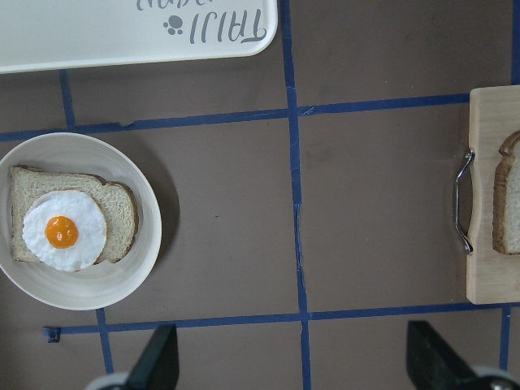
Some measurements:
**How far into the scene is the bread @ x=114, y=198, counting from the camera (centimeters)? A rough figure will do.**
41 cm

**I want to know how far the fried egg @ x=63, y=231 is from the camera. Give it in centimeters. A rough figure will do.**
41 cm

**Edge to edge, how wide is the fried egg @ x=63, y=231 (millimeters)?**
90 mm

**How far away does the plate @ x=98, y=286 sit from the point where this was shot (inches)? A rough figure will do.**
17 in

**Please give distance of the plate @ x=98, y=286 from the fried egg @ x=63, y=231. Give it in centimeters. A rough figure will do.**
8 cm

